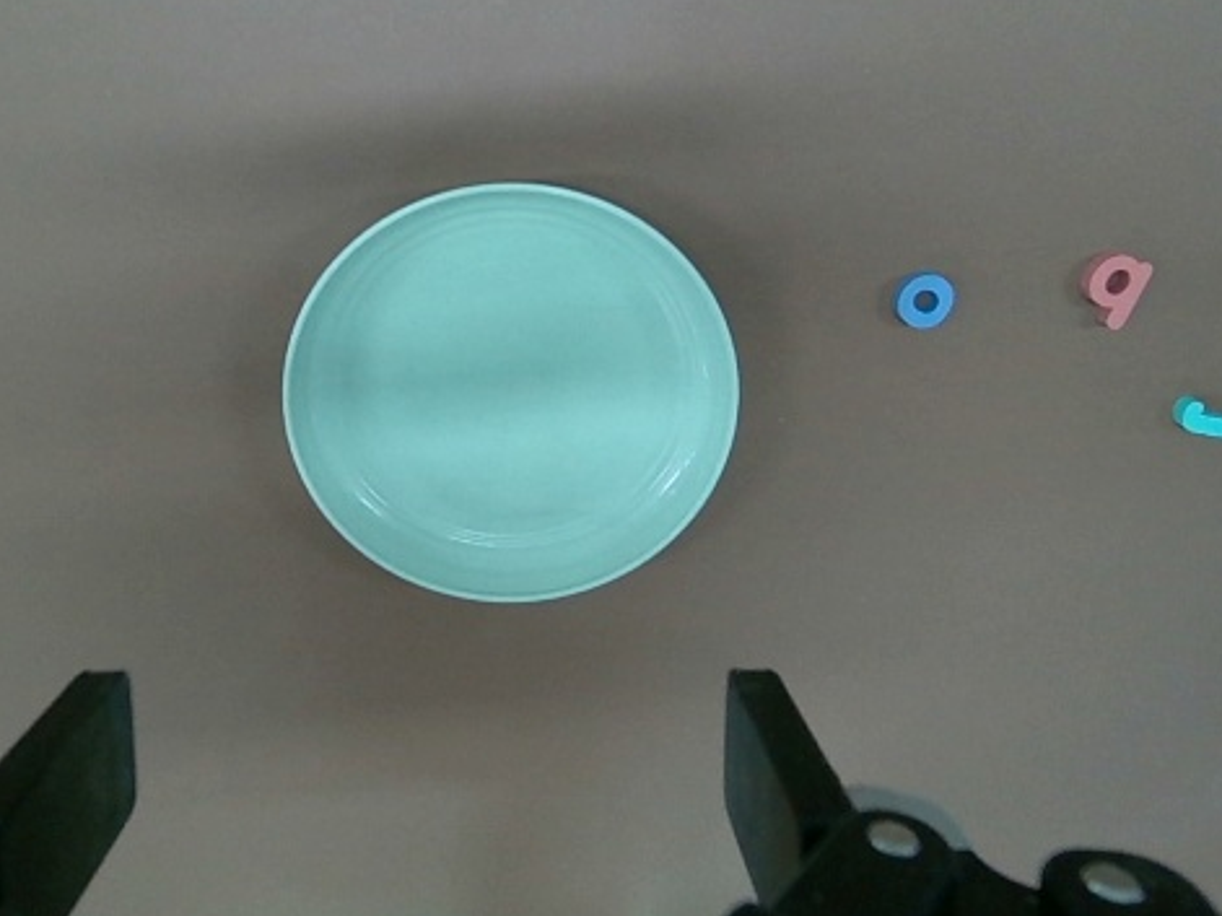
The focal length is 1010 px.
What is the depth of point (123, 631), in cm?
49.9
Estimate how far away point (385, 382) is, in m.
0.46
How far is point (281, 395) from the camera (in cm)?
46.1
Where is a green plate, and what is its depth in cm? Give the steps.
Position in the image: (515, 390)
Opposite edges: (284, 393), (738, 393)
Size in the image = 738 - 284 = 454 px
Real size: about 19.6 cm
Depth = focal length * real size / size in the image = 1010 * 19.6 / 454 = 43.6 cm
